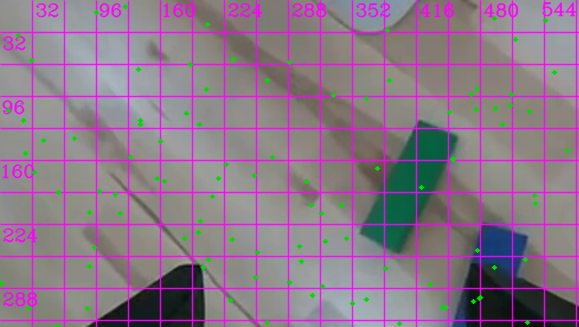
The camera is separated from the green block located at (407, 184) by 333 millimeters.
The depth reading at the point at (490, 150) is 337 millimeters.
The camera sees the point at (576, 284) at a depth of 312 millimeters.
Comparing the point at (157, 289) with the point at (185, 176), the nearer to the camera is the point at (157, 289).
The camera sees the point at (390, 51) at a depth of 364 millimeters.
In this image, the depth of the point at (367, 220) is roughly 336 millimeters.
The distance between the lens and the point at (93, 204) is 407 millimeters.
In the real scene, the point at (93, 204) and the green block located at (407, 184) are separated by 215 millimeters, point to point.
